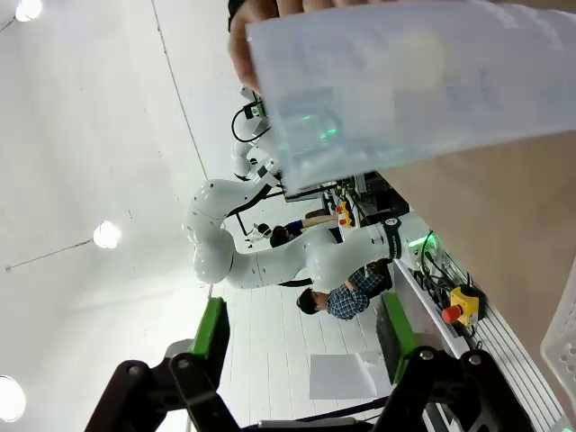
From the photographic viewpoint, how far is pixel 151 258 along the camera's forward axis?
4575mm

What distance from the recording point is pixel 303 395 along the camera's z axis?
2.372 m

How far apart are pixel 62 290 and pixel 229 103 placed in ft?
11.828

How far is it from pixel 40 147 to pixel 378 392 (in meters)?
4.899

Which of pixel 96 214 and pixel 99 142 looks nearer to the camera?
pixel 99 142

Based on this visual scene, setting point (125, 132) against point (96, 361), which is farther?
point (125, 132)

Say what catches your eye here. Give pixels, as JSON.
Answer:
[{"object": "blurred translucent vessel", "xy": [413, 82]}]

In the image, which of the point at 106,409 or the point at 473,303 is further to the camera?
the point at 473,303

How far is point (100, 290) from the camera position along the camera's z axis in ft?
13.192

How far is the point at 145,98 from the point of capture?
3783 mm

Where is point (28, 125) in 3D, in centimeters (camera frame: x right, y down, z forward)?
(-364.3, -133.6, 337.8)

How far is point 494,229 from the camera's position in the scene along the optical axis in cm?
37.7

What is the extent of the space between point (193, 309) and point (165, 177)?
1.940 meters

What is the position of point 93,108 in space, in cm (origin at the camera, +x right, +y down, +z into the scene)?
(-260.8, -150.0, 362.4)

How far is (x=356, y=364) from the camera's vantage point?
4.781 ft

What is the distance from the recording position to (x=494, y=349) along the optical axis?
0.641 m

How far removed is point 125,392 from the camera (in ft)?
0.292

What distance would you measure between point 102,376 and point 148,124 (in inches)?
123.82
